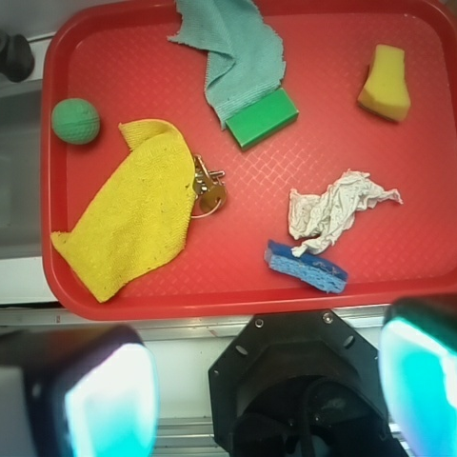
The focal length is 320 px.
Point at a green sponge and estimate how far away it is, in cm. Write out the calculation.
Location: (263, 118)
Opposite edges: (233, 136), (292, 100)
Apparent span = √((292 - 233)² + (136 - 100)²) = 69 px
Physical span ≈ 6.6 cm
Distance from the camera = focal length × physical span / apparent span = 320 × 6.6 / 69 = 30.6 cm
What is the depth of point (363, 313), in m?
0.297
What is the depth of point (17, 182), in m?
0.316
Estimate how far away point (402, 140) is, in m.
0.306
